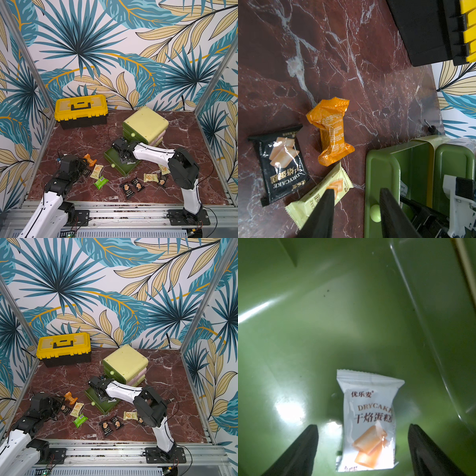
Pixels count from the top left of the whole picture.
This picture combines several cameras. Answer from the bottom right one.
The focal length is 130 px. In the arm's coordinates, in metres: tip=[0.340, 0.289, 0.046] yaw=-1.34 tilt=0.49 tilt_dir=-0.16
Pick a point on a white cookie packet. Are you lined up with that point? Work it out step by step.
White cookie packet: pixel (369, 419)
Spot straight below the gripper: (362, 427)
Error right in the picture ~ 0.005 m
Error up in the picture ~ 0.006 m
Picture right, in the arm's axes = (cos(yaw), sin(yaw)) = (cos(-1.34), sin(-1.34)) = (0.229, -0.973)
Picture up, in the arm's axes = (-sin(yaw), cos(yaw)) = (0.973, 0.229)
Move = error right * picture right + error up * picture up = 0.005 * (0.229, -0.973) + 0.006 * (0.973, 0.229) = (0.007, -0.003) m
Goal = tip + move = (0.340, 0.289) + (0.007, -0.003) = (0.347, 0.286) m
Length of the move = sqrt(0.007**2 + (-0.003)**2) = 0.008 m
Lined up (within 0.02 m)? 0.008 < 0.02, so yes
